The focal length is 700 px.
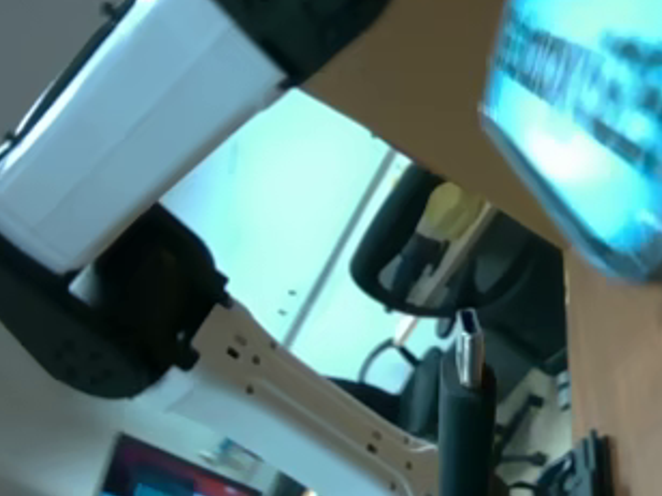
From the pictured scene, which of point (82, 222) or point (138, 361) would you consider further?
point (138, 361)

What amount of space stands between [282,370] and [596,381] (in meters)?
0.376

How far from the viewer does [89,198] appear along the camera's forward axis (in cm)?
31.6

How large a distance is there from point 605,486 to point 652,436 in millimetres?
60

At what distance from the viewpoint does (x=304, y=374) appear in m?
0.431

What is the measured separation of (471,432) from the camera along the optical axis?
8.2 cm

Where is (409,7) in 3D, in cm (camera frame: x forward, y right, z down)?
(80.3, 9.1, -27.3)

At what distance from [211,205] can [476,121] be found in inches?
85.56

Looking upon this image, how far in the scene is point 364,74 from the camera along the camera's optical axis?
2.821 ft

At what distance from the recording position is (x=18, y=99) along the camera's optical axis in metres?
2.858

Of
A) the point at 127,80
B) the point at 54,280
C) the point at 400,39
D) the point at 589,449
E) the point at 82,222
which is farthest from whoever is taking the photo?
the point at 400,39

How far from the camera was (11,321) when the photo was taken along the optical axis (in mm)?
361

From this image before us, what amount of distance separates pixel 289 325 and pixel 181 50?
9.467 ft

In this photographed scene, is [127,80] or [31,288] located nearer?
[127,80]

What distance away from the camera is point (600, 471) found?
54.4 centimetres

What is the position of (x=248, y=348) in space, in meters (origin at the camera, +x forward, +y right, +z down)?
(0.415, -0.046, 0.059)

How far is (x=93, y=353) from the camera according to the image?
365 millimetres

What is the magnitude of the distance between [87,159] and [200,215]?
268.8 centimetres

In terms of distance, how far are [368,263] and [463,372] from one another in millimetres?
1374

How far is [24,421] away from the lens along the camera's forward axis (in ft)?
12.149

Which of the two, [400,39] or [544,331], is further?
[544,331]

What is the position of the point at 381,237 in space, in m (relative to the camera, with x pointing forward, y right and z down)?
(1.424, 0.106, -0.021)

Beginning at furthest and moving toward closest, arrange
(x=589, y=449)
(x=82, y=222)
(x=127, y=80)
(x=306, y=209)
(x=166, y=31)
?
1. (x=306, y=209)
2. (x=589, y=449)
3. (x=82, y=222)
4. (x=127, y=80)
5. (x=166, y=31)
